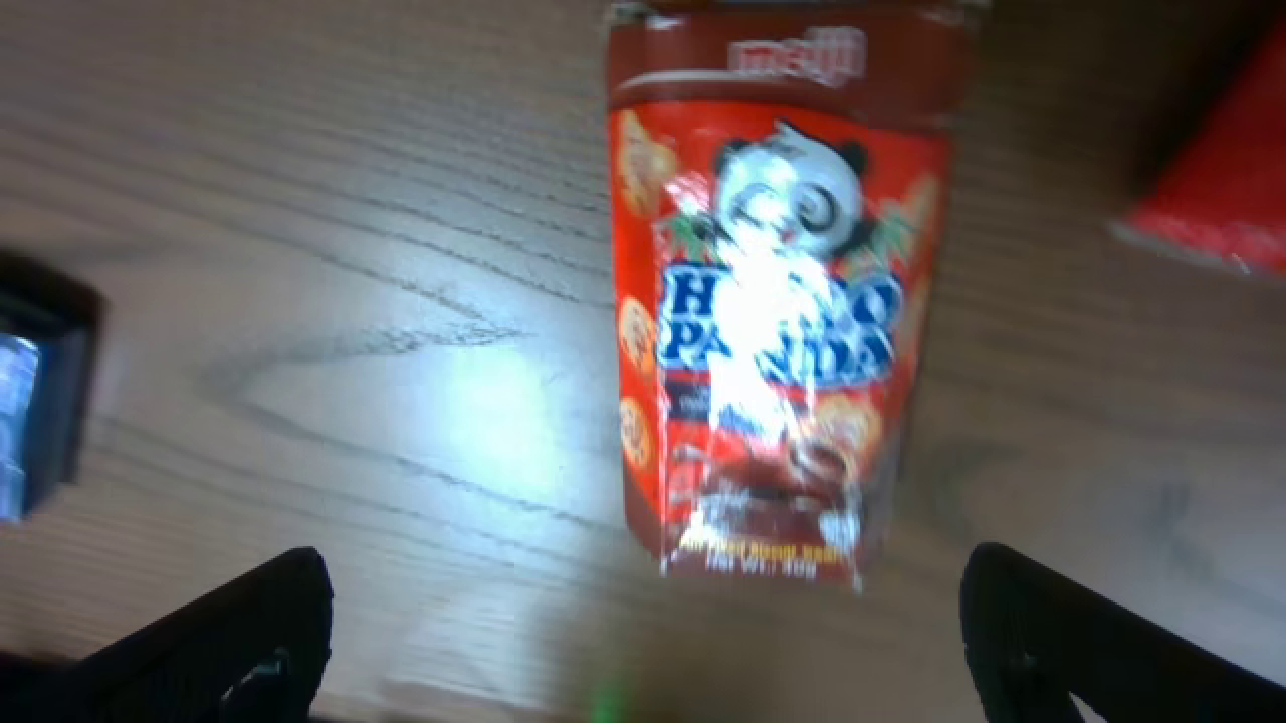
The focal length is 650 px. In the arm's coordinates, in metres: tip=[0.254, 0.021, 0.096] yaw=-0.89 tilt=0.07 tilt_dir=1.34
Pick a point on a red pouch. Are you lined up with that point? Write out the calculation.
Red pouch: pixel (1212, 213)
Going straight down, the gripper lands at: (651, 393)
Offset right in the image ~ 0.133 m
Offset up in the image ~ 0.044 m
Image right, in the arm's axes = (cos(yaw), sin(yaw)) = (cos(-0.89), sin(-0.89)) = (0.629, -0.777)
Image up, in the arm's axes = (-sin(yaw), cos(yaw)) = (0.777, 0.629)
Move = offset right * image right + offset up * image up = 0.133 * (0.629, -0.777) + 0.044 * (0.777, 0.629) = (0.118, -0.076) m
Goal = tip + move = (0.254, 0.021) + (0.118, -0.076) = (0.372, -0.055) m
Length of the move = sqrt(0.118**2 + (-0.076)**2) = 0.140 m
Lined up (within 0.02 m)? 0.140 >= 0.02, so no
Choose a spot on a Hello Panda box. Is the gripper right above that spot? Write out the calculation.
Hello Panda box: pixel (784, 101)
Going straight down, the gripper lands at: (651, 393)
Offset right in the image ~ 0.026 m
Offset up in the image ~ 0.068 m
Image right, in the arm's axes = (cos(yaw), sin(yaw)) = (cos(-0.89), sin(-0.89)) = (0.629, -0.777)
Image up, in the arm's axes = (-sin(yaw), cos(yaw)) = (0.777, 0.629)
Move = offset right * image right + offset up * image up = 0.026 * (0.629, -0.777) + 0.068 * (0.777, 0.629) = (0.069, 0.023) m
Goal = tip + move = (0.254, 0.021) + (0.069, 0.023) = (0.323, 0.044) m
Length of the move = sqrt(0.069**2 + 0.023**2) = 0.073 m
Lined up (within 0.02 m)? 0.073 >= 0.02, so no
